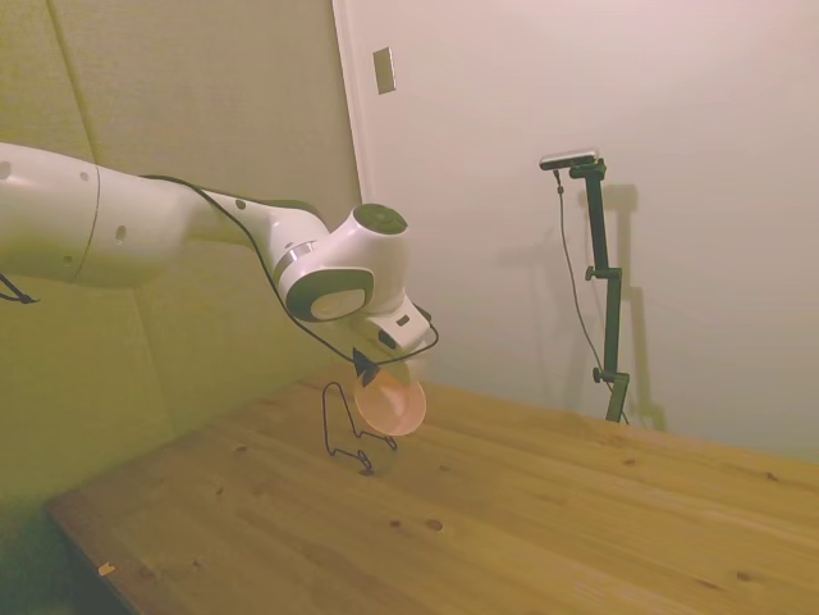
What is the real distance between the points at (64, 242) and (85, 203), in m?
0.036
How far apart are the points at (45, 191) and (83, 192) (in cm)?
2.6
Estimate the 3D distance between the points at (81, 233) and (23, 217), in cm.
3.9
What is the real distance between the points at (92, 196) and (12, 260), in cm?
7.7
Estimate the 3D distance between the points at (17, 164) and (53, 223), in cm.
4.9
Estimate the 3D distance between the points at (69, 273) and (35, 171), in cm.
8.5
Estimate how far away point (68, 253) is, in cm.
41.1
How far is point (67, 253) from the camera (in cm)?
41.1
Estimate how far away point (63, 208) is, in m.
0.399
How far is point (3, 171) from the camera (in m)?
0.378
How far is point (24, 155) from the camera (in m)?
0.395
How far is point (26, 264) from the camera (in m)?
0.404
